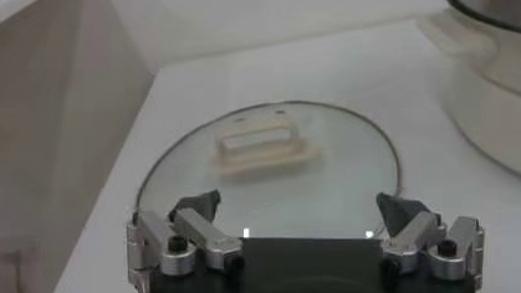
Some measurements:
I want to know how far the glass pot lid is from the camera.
Approximately 44.8cm.
